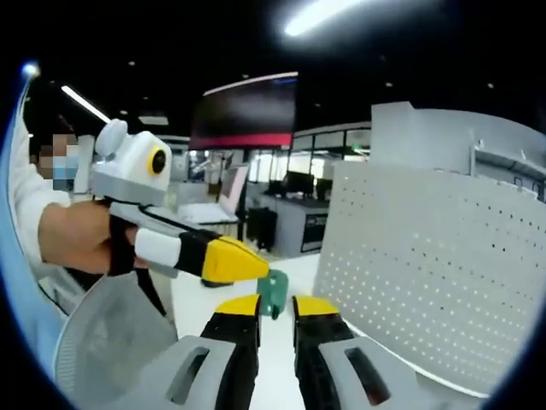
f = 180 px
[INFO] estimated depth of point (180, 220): 139 mm
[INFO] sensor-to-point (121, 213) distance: 93 mm
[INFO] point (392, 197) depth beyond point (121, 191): 181 mm
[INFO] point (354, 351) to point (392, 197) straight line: 301 mm
